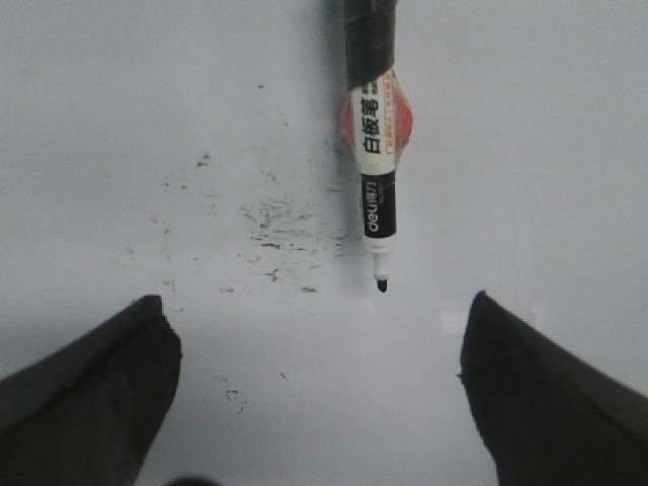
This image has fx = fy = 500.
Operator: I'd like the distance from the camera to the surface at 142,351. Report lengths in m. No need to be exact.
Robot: 0.10 metres
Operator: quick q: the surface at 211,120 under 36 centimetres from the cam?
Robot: Yes
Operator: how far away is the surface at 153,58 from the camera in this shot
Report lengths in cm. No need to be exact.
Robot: 20 centimetres
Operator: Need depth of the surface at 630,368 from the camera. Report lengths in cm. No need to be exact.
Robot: 28 centimetres
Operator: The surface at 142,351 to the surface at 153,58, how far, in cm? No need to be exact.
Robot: 14 centimetres
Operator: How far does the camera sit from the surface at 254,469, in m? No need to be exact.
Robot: 0.30 metres
